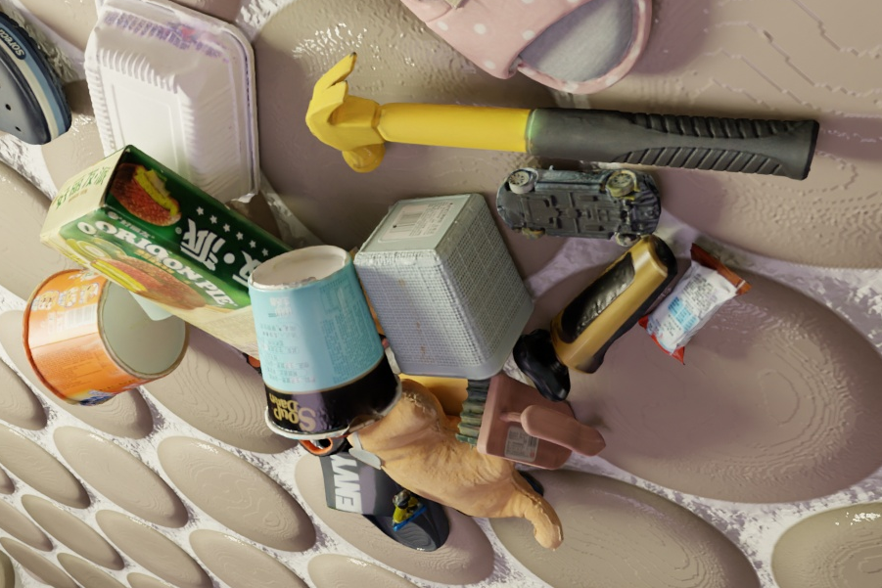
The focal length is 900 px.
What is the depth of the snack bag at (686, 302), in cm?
60.6
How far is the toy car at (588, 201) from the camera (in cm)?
58.4
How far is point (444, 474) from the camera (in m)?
0.795
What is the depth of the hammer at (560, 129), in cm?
54.2
